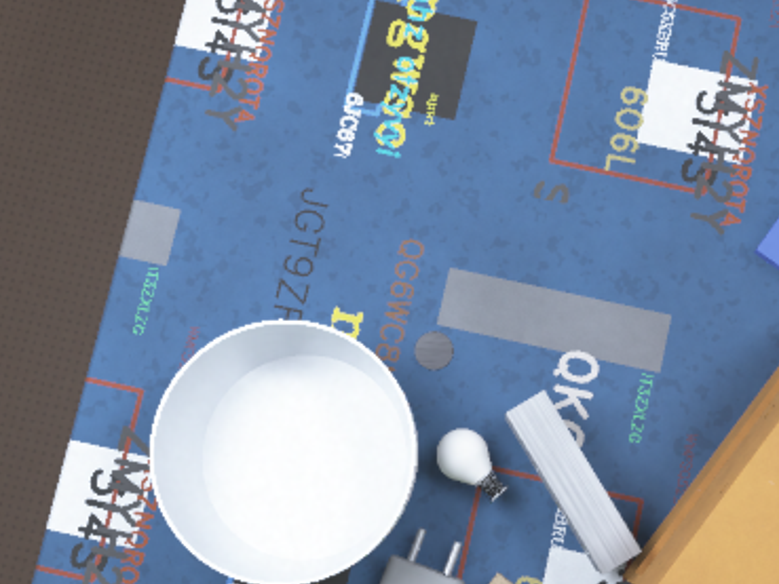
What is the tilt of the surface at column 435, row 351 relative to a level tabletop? 0°
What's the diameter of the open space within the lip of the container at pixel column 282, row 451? 118 millimetres
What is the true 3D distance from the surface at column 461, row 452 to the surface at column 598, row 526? 76 millimetres
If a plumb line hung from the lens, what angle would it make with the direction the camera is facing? 11°
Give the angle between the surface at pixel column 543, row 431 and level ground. 0°
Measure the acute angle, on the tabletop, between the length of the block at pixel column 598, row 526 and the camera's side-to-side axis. 60°
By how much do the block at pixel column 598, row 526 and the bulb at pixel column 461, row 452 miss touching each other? 15 millimetres
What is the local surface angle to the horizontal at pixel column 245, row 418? 0°
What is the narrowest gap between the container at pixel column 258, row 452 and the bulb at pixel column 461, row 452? 11 millimetres
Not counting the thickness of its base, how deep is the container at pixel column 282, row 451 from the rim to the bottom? 61 millimetres
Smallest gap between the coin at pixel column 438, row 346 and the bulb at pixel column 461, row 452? 34 millimetres
